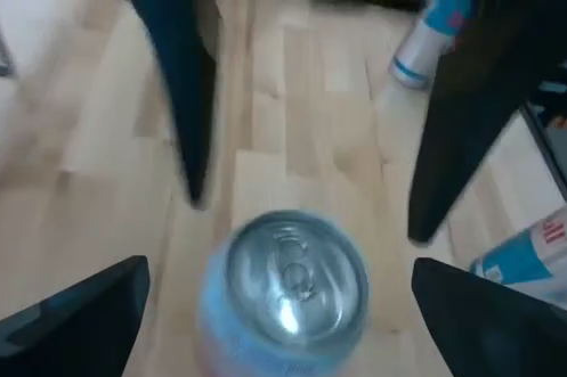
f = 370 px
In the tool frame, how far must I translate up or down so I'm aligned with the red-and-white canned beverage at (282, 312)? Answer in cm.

2.1 cm down

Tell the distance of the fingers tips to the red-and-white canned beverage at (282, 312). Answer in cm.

2.4 cm

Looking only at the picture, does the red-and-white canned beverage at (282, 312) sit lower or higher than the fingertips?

lower

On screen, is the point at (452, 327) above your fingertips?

no

